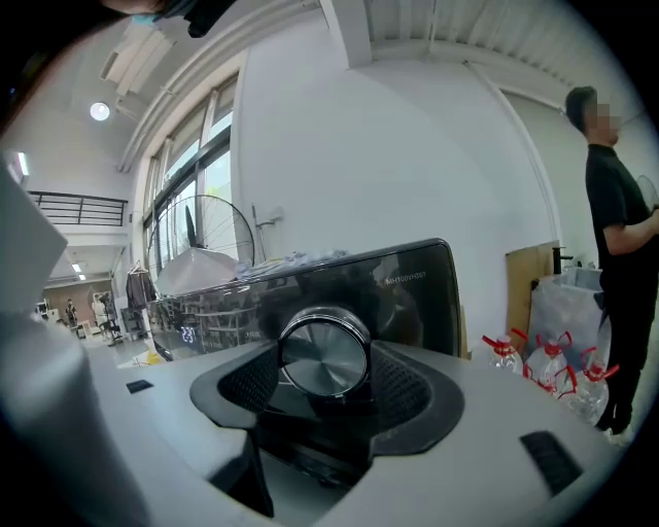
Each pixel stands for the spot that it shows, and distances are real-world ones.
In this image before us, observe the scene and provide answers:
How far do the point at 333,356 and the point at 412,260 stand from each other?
0.080 m

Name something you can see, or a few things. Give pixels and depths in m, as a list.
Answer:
- dial [323,350]: 0.088 m

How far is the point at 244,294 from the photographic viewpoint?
12.5 centimetres

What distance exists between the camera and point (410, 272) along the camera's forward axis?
0.323 feet

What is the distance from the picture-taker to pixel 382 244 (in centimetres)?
79.1

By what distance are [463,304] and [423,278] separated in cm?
94.3

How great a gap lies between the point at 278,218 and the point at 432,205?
88.8 centimetres

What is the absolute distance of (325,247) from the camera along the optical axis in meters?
0.865

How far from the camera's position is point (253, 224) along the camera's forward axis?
0.934 meters

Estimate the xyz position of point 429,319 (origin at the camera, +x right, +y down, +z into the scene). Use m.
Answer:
(0.071, 0.039, 0.094)

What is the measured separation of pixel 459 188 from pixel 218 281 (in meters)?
1.113

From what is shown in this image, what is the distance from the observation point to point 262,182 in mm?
937

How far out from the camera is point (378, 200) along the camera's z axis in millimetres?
779

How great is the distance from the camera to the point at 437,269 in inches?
3.70

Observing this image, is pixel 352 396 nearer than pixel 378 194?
Yes

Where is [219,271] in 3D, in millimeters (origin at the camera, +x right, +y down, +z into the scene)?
(-218, 16, 279)

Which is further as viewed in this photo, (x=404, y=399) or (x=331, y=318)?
(x=331, y=318)

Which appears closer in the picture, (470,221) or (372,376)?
(372,376)
